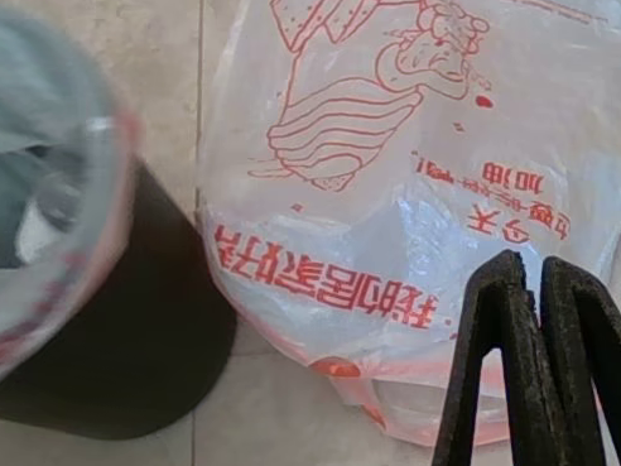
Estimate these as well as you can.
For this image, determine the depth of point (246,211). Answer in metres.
About 0.580 m.
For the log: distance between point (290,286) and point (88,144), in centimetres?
That's roughly 15.4 cm.
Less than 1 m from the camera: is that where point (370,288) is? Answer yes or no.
Yes
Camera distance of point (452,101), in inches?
Somewhere near 25.1 in.
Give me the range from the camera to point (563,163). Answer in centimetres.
About 61.8 cm from the camera.
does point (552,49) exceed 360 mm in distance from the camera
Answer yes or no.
Yes
